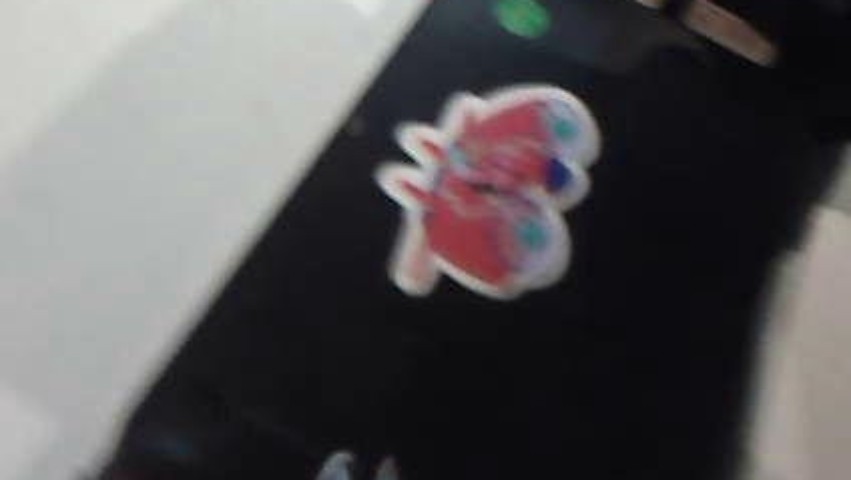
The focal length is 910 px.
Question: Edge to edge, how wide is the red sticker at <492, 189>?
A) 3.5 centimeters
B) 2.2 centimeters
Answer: A

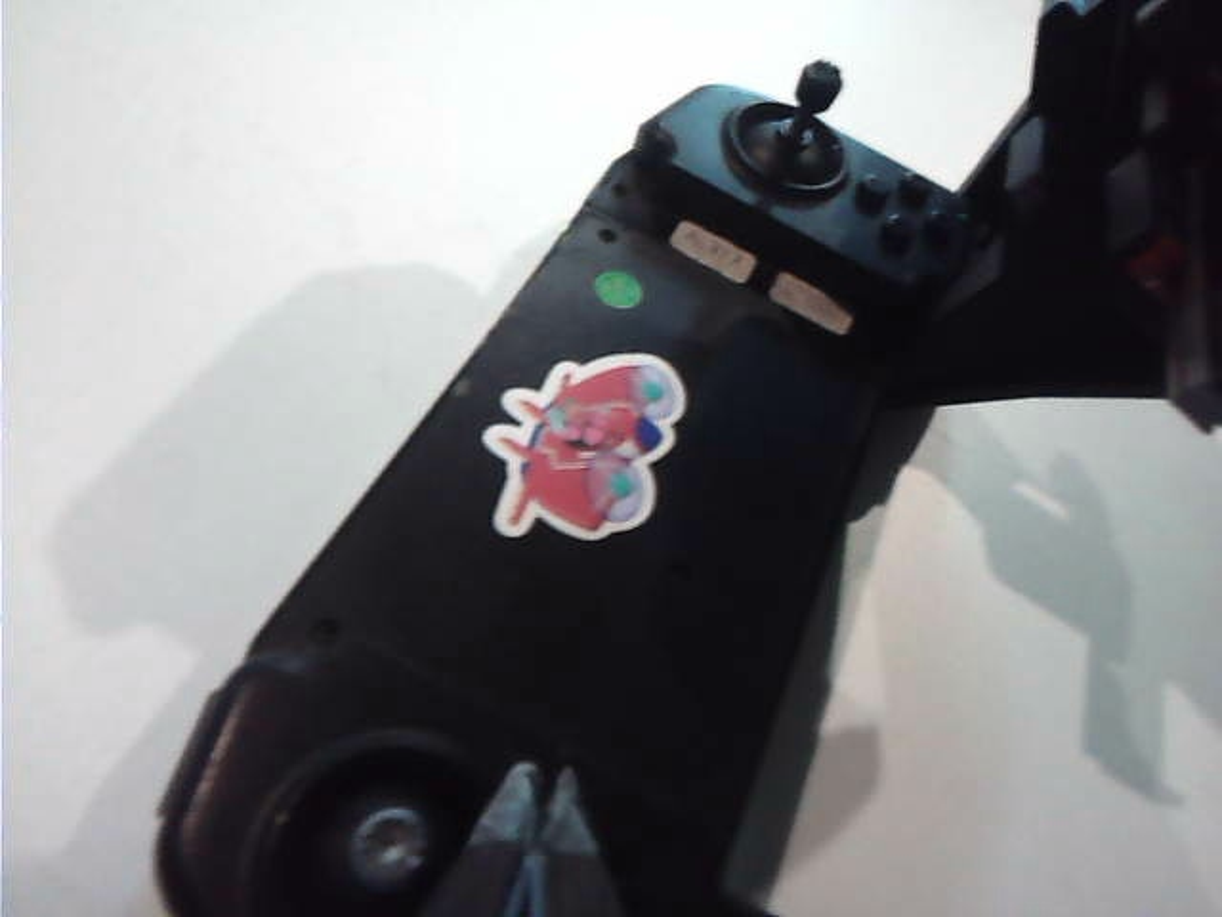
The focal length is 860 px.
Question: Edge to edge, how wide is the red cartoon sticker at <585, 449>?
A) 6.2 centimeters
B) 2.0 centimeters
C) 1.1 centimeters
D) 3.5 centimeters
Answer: D

